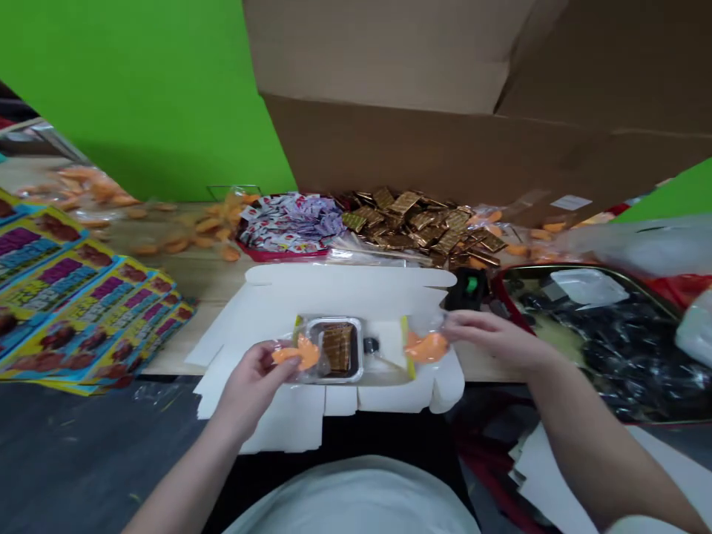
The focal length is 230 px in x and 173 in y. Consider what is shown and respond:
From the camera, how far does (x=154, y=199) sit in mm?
740

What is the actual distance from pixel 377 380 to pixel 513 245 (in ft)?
1.945

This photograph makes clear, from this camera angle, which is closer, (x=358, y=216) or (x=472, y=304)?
(x=472, y=304)

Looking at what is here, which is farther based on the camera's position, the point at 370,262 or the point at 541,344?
the point at 370,262

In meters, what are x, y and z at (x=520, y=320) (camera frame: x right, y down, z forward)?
(0.307, 0.132, 0.427)

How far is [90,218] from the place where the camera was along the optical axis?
0.687 metres

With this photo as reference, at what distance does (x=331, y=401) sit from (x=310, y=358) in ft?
0.438

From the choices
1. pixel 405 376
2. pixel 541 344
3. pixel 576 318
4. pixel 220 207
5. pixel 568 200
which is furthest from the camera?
pixel 220 207

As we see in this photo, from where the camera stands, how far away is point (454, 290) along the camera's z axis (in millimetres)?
481

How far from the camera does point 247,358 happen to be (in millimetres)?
288

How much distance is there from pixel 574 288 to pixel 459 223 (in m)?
0.326

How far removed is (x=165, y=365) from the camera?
418mm

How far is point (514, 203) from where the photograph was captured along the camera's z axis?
0.619m

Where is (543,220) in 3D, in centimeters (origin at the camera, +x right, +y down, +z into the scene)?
(53.4, -17.6, 65.2)

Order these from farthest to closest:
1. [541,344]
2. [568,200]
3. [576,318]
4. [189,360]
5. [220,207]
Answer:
[220,207]
[568,200]
[576,318]
[189,360]
[541,344]

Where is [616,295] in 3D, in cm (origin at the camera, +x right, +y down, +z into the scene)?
(54.3, 7.9, 47.0)

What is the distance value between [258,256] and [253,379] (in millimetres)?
405

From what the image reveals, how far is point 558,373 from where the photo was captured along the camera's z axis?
0.773 ft

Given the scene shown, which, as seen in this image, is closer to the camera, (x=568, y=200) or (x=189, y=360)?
(x=189, y=360)

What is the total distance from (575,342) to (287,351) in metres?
0.554

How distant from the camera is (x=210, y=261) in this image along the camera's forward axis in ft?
1.910

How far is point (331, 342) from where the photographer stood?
0.402 m

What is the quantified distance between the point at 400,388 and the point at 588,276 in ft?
1.697
